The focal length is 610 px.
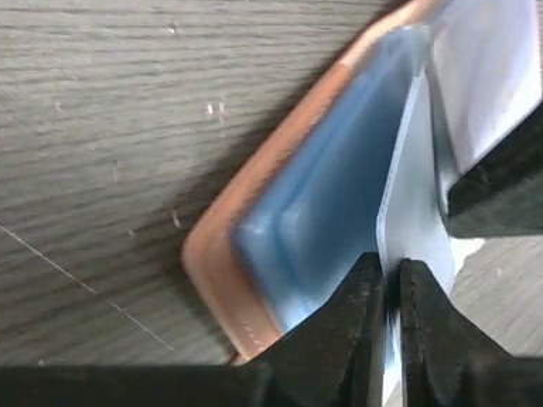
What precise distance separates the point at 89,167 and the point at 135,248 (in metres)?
0.018

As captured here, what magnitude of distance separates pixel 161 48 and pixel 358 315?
0.057m

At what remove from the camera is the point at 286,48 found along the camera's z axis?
0.434ft

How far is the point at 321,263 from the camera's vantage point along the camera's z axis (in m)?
0.135

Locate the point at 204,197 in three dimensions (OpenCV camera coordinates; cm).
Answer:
(-1.3, -0.1, 12.7)

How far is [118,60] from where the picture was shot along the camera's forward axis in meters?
0.107

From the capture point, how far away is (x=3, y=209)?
101 millimetres

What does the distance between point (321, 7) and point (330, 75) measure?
0.050 ft

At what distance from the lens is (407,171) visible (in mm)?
144

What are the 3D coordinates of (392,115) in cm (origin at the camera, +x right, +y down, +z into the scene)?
(3.0, -2.2, 15.0)

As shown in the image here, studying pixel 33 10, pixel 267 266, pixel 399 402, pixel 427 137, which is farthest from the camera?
pixel 399 402

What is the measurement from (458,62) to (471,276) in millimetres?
100

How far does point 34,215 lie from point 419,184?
3.44 inches

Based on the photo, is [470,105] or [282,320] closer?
[282,320]

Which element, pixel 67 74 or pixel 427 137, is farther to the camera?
pixel 427 137

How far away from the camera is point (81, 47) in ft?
0.336

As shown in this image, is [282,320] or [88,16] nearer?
[88,16]

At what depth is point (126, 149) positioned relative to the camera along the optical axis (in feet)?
0.370

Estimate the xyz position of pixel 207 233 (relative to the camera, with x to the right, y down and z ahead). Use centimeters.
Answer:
(-1.2, 0.6, 12.5)

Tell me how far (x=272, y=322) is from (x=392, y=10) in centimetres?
8.3

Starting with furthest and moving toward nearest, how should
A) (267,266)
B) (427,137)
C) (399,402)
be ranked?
1. (399,402)
2. (427,137)
3. (267,266)

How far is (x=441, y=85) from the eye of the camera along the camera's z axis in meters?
0.163

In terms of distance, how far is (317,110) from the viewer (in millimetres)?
139
